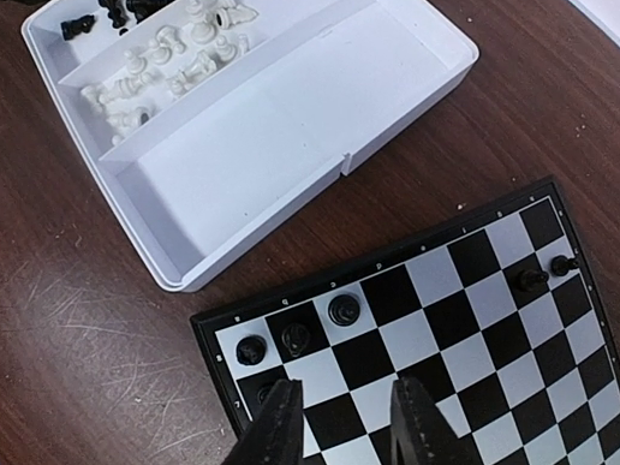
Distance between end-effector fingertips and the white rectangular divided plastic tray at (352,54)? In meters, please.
About 0.270 m straight-line.
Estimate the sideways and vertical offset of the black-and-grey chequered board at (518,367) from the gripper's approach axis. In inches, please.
To line the gripper up with the black-and-grey chequered board at (518,367) in its own frame, it should move 4.7 in to the right and 5.0 in down.
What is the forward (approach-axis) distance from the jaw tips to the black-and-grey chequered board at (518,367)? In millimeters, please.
Approx. 109 mm.
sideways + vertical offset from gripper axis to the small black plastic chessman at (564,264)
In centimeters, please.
The alignment correction needed for the small black plastic chessman at (564,264) in the gripper frame is 15.7 cm to the right and 7.1 cm down.
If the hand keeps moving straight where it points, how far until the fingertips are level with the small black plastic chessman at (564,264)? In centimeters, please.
Looks like 15.0 cm.
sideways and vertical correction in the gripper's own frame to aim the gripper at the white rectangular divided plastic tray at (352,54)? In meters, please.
The gripper should go 0.007 m to the right and 0.053 m up.
